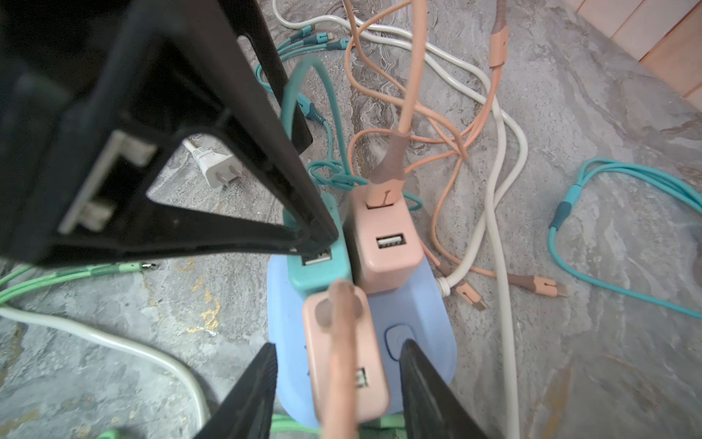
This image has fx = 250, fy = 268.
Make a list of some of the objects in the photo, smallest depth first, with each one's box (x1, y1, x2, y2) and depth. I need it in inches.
pink USB charger: [302, 281, 390, 425]; 3.1 in
pink USB charger: [344, 186, 424, 294]; 4.1 in
light blue power strip: [267, 255, 457, 428]; 5.3 in
teal USB cable: [278, 32, 331, 55]; 12.1 in

